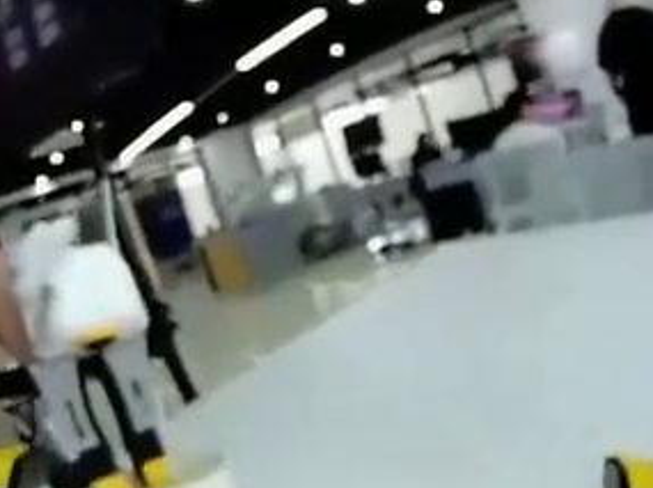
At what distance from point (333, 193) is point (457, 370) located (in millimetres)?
5164

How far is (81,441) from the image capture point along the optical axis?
0.27 meters

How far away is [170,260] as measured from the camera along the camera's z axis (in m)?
5.62

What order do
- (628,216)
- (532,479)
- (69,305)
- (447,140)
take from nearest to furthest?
(69,305)
(532,479)
(628,216)
(447,140)

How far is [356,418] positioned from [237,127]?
211.70 inches

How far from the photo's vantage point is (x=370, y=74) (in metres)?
5.51

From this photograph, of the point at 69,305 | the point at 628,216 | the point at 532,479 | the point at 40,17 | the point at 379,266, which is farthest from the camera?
the point at 379,266

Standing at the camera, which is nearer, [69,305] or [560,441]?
[69,305]

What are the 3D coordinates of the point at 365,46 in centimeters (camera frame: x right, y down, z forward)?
(47.2, -235.4, 547.2)

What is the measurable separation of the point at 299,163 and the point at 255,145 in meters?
0.56

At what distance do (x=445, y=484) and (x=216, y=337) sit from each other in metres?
4.07

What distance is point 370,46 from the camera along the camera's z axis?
5.47 metres

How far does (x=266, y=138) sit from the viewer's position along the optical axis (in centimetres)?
561.6

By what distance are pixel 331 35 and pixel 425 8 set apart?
46.36 inches

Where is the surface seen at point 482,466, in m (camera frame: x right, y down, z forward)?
(0.144, 0.204, 0.398)

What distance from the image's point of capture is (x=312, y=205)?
5.72m

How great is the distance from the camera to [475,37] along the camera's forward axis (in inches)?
205.02

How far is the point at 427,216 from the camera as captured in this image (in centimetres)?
510.4

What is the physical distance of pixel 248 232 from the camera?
5.63m

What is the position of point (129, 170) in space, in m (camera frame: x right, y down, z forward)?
(-2.383, -0.893, 5.514)

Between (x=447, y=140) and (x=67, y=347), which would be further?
(x=447, y=140)

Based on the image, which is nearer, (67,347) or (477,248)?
(67,347)

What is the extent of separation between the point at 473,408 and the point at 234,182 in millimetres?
5396
